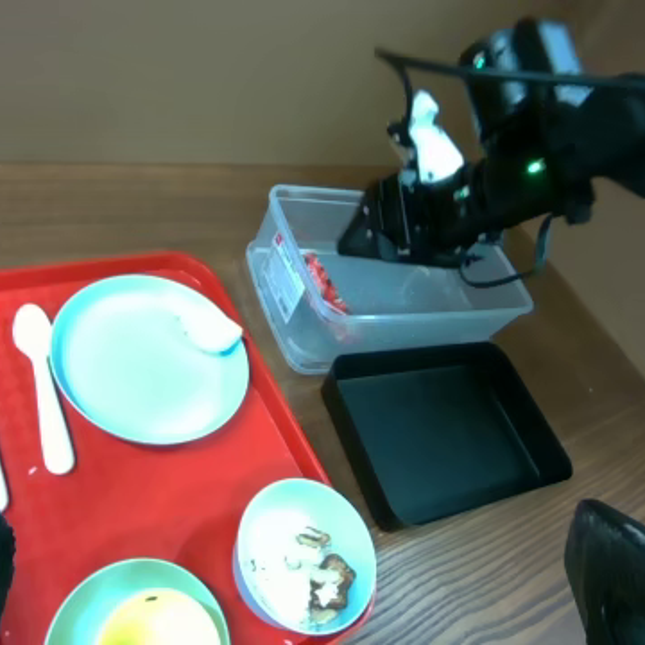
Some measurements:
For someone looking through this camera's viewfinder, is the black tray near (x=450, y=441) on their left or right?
Right
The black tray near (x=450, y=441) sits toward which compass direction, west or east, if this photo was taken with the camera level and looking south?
West
